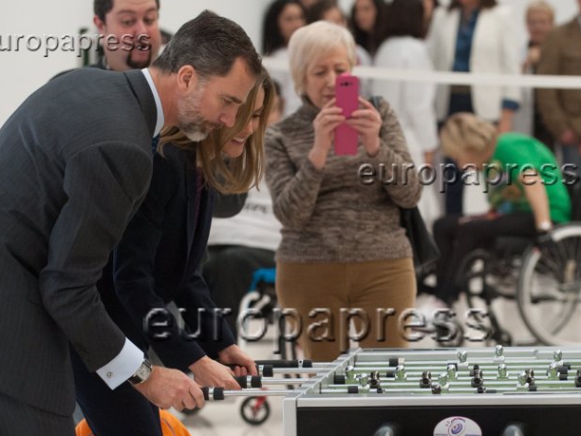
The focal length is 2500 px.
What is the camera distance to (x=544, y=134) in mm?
12959

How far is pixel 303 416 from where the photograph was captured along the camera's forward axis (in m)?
4.09

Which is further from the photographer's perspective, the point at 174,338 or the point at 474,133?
the point at 474,133

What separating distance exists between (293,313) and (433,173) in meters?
2.98

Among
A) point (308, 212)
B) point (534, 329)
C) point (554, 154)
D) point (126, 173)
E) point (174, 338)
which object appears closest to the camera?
point (126, 173)

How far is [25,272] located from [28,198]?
131 mm

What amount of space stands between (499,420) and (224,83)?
76 centimetres

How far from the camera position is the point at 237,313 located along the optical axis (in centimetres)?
944

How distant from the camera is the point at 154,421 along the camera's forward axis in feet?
16.3

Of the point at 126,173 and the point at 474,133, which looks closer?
the point at 126,173

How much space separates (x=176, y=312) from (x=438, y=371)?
0.82m

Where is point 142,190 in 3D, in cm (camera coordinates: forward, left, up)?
(405, 24, 4)

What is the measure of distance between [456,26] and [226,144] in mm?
7759

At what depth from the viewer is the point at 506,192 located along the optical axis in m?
11.0

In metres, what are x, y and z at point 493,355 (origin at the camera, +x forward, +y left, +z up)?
(5.04, -0.41, -0.28)

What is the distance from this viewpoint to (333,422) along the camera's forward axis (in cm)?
409

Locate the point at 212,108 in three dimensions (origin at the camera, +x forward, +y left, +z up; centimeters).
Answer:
(429, 13, 19)

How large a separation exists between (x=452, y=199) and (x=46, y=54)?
5.31 m

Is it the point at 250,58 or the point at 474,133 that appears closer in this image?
the point at 250,58

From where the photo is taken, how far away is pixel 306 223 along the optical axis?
6.53m

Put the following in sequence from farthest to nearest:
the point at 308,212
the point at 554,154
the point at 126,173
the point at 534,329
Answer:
1. the point at 554,154
2. the point at 534,329
3. the point at 308,212
4. the point at 126,173

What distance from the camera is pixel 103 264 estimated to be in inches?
160

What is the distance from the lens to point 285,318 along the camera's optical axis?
7141mm
